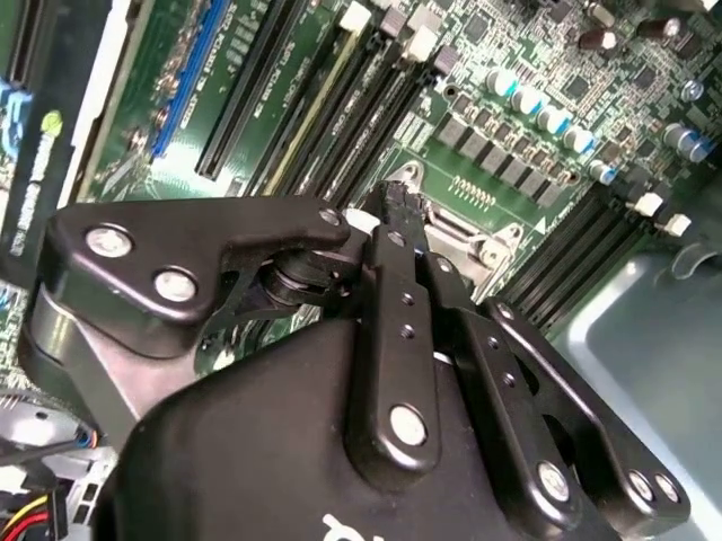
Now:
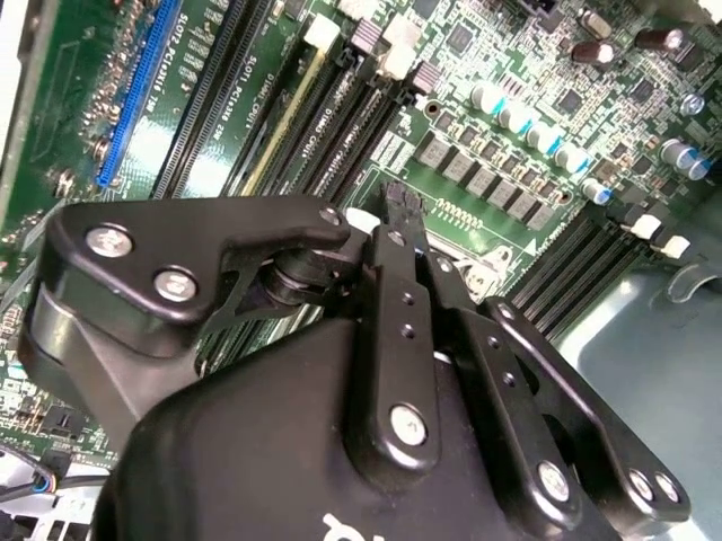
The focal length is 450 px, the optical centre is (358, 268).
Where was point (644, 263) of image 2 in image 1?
[649, 243]
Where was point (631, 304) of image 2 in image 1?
[637, 283]
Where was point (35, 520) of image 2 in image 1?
[72, 481]
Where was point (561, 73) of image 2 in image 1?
[568, 60]
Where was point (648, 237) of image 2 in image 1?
[651, 214]
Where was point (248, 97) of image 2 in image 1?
[286, 79]
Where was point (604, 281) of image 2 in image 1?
[611, 259]
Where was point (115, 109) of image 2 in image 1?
[175, 84]
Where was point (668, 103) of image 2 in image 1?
[669, 89]
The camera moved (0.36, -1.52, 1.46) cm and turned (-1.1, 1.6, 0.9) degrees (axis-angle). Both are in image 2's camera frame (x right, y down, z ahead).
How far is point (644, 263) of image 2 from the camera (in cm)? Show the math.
Same point in image 1: (649, 243)
Lens distortion: small
Corrected for the turn = (649, 243) rotated by (1.1, -1.6, -0.9) degrees = (631, 230)
Parallax in y = 230 - 263 = -33 px
Pixels from centre = 230 - 268 = -38 px
Depth = (focal length * move down - pixels from centre * move ahead) / parallax = (450 * (-1.52) - (-38) * 1.46) / (-33) = (-684 - (-55.48)) / (-33) = -628.52 / (-33) = 19.0 cm
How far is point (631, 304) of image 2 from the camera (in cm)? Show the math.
Same point in image 1: (637, 283)
Lens distortion: small
Corrected for the turn = (637, 283) rotated by (1.1, -1.6, -0.9) degrees = (620, 270)
Parallax in y = 270 - 304 = -34 px
Pixels from centre = 270 - 268 = 2 px
Depth = (focal length * move down - pixels from centre * move ahead) / parallax = (450 * (-1.52) - 2 * 1.46) / (-34) = (-684 - 2.92) / (-34) = -686.92 / (-34) = 20.2 cm
